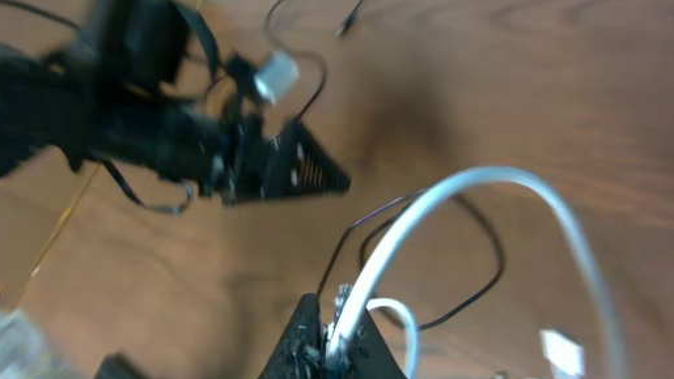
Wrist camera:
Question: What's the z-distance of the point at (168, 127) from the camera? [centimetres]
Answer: 30.3 cm.

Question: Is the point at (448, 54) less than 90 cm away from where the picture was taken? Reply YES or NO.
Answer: YES.

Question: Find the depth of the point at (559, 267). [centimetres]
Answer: 41.4 cm.

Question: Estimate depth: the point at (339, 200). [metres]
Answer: 0.564 m.

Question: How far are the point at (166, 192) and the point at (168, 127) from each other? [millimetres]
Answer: 475 mm.

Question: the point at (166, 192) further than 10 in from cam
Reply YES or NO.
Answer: YES.

